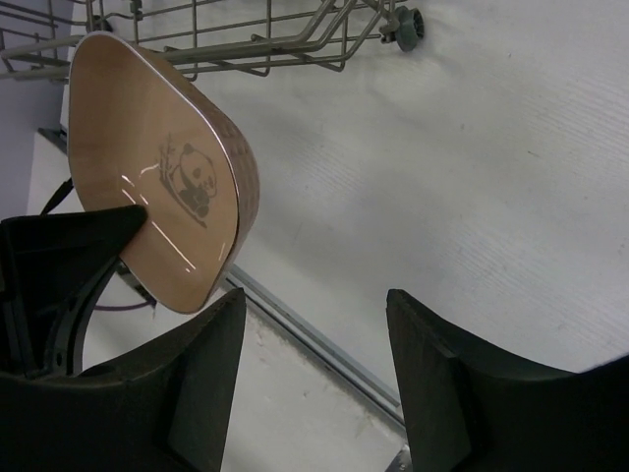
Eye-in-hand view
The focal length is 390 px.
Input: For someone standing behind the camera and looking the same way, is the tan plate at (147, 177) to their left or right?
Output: left
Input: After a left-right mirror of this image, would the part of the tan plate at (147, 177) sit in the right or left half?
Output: right
